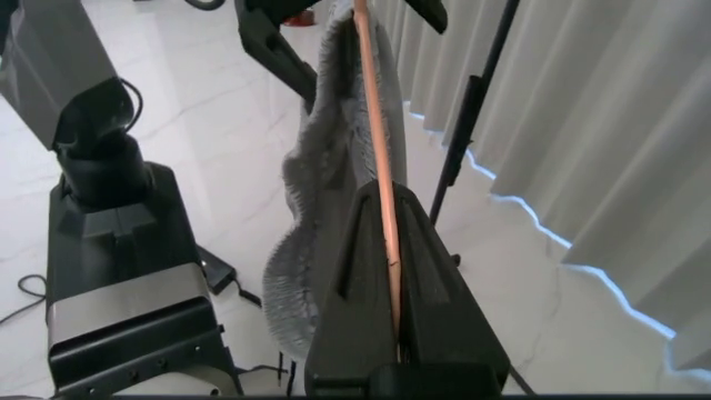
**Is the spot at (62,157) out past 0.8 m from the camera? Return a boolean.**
False

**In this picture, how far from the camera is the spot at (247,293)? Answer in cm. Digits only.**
117.2

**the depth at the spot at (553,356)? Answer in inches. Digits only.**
42.8

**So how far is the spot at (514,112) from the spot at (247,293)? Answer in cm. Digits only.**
123.5

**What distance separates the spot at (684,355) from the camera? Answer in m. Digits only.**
1.062

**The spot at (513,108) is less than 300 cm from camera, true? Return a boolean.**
True

